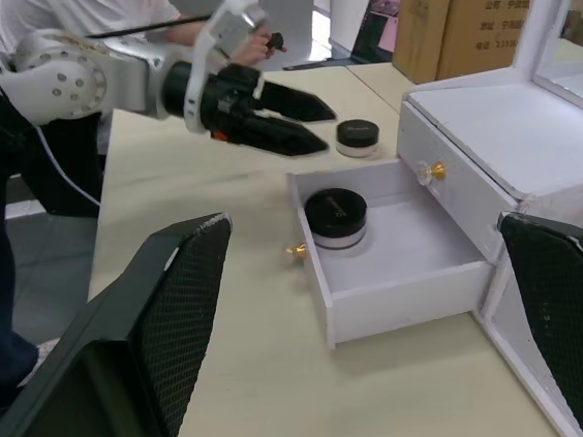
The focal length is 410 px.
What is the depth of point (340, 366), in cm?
26.8
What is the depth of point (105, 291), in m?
0.064
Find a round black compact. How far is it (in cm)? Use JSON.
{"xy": [336, 212], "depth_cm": 33.0}
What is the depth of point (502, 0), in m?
0.591
